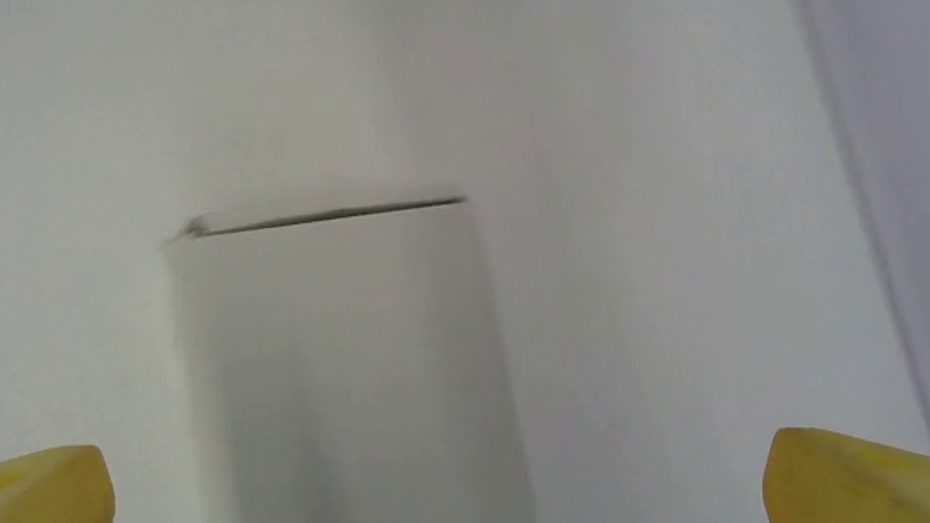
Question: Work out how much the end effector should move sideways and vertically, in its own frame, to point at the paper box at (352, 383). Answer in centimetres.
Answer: The in-plane displacement from the gripper axis to the paper box at (352, 383) amounts to 2.8 centimeters to the left and 9.6 centimeters down.

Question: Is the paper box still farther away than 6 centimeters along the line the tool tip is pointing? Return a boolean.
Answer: True

